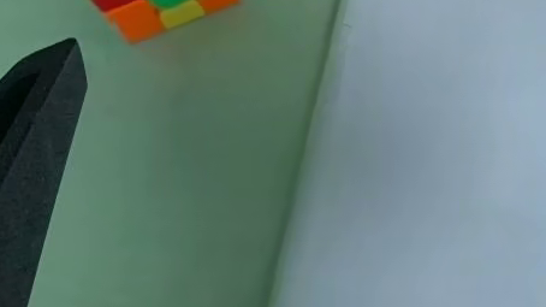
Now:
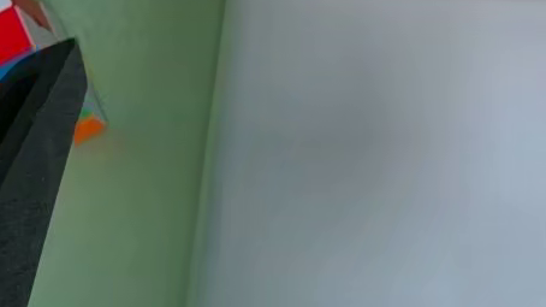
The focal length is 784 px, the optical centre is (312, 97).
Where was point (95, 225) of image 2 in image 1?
[222, 84]
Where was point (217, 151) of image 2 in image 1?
[339, 32]
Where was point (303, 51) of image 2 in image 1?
out of view
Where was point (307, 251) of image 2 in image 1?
[413, 128]
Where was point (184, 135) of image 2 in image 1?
[311, 15]
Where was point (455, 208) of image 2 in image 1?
out of view
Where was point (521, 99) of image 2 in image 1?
out of view
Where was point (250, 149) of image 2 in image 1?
[369, 34]
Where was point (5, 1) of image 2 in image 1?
out of view
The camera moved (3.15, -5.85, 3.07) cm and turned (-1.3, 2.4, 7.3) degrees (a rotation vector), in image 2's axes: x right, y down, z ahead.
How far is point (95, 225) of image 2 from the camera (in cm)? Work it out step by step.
In image 1: (222, 84)
Lens distortion: small
With the camera's turn undone = (222, 84) rotated by (1.3, -2.4, -7.3) degrees = (187, 80)
Shift in y = 80 − 225 = -145 px
Pixels from centre = 80 − 97 = -17 px
Depth = (focal length × move down − pixels from centre × move ahead) ÷ shift = (784 × (-5.85) − (-17) × 3.07) ÷ (-145) = (-4586.4 − (-52.19)) ÷ (-145) = -4534.21 ÷ (-145) = 31.3 cm
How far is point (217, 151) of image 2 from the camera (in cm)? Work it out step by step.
In image 1: (339, 32)
Lens distortion: small
With the camera's turn undone = (339, 32) rotated by (1.3, -2.4, -7.3) degrees = (297, 13)
Shift in y = 13 − 151 = -138 px
Pixels from centre = 13 − 97 = -84 px
Depth = (focal length × move down − pixels from centre × move ahead) ÷ shift = (784 × (-5.85) − (-84) × 3.07) ÷ (-138) = (-4586.4 − (-257.88)) ÷ (-138) = -4328.52 ÷ (-138) = 31.4 cm
